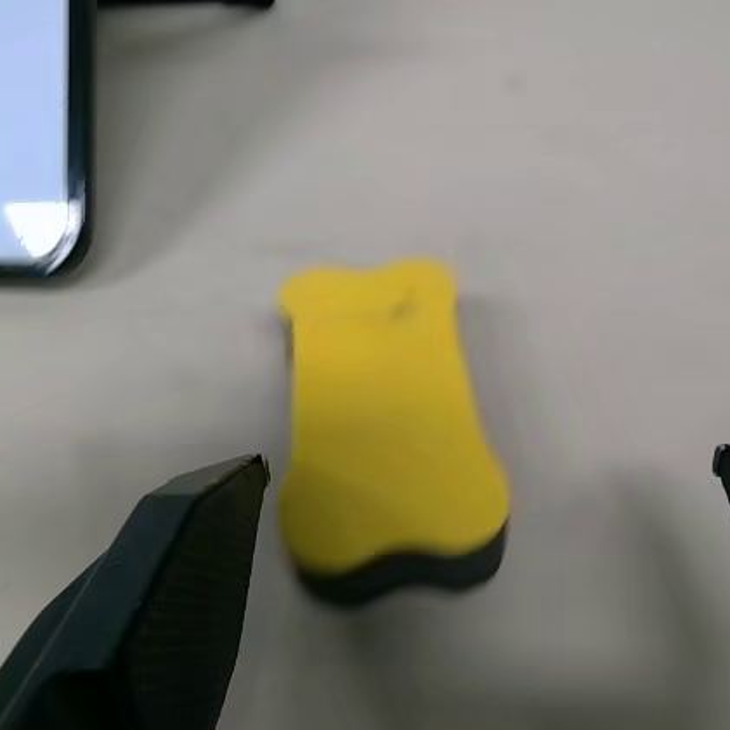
The span of the eraser from edge to edge is 3 cm.
Seen from the camera, the eraser lies at a depth of 11 cm.
